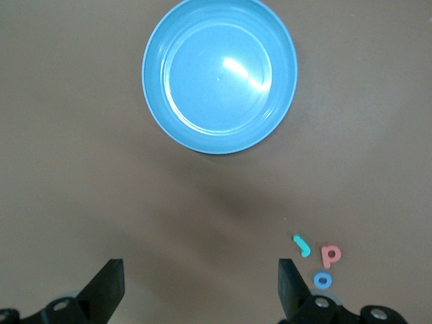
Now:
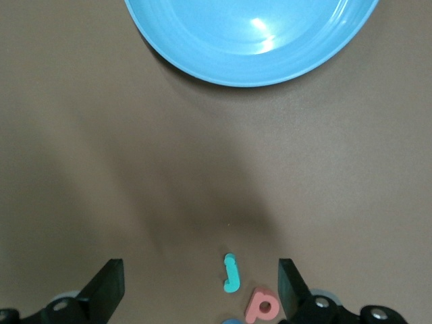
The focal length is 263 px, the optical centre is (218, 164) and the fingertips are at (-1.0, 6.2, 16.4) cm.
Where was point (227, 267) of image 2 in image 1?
[297, 242]
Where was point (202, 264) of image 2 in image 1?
[283, 248]
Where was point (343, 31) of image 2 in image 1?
[290, 80]
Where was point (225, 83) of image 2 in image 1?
[243, 148]
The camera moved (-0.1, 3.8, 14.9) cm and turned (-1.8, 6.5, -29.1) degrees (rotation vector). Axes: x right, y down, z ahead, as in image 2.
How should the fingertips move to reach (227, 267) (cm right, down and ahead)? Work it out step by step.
Match in image 1: (297, 242)
Lens distortion: small, but the shift is too small to rely on once the turn is undone
Depth by eye ≈ 23.2 cm
Right of the camera = (x - centre x) · depth / focal length = (227 - 218) · 23.2 / 263 = 0.8 cm
Down from the camera = (y - centre y) · depth / focal length = (267 - 164) · 23.2 / 263 = 9.1 cm
From the fingertips = (right, down, depth) - fingertips = (0.8, 9.1, 23.2) - (-1.0, 6.2, 16.4) = (1.8, 2.9, 6.8) cm
Between the fingers? no
